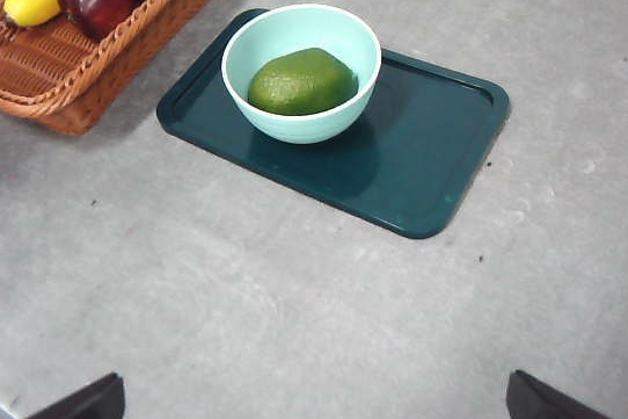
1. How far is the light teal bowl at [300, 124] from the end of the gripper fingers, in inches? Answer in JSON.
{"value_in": 11.2}
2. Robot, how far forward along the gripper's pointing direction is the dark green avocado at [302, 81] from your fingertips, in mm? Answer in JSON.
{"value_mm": 310}
